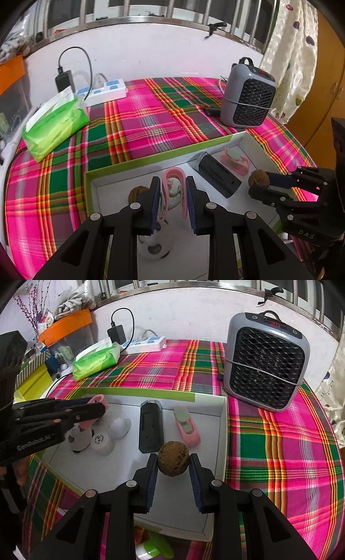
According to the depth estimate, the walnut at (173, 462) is 10 centimetres from the camera.
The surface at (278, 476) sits 11 centimetres from the camera.
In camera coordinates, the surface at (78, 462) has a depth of 15 centimetres.
